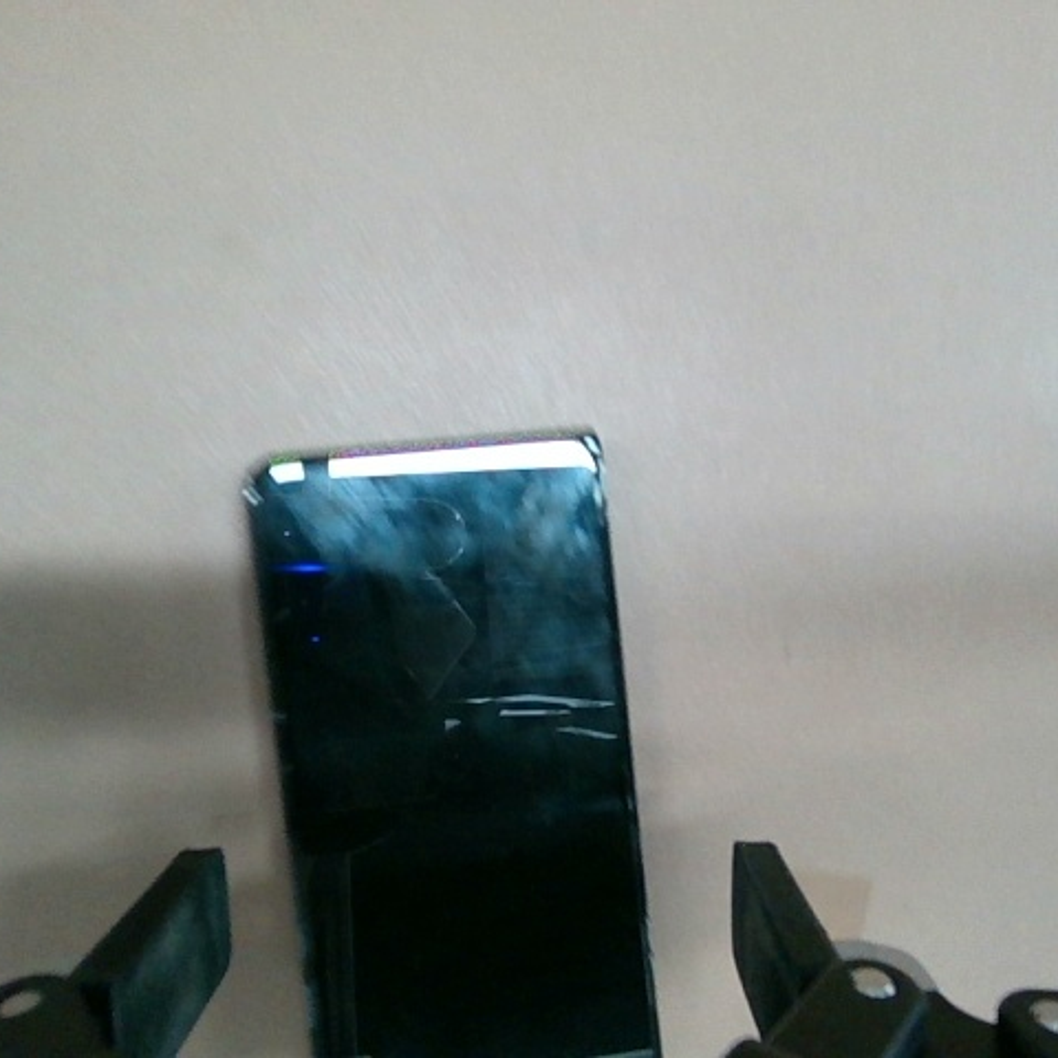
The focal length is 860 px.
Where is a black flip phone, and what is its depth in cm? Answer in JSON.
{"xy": [439, 627], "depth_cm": 17.8}
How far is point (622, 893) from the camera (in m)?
0.190
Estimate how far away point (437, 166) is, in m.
0.179
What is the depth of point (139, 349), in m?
0.165
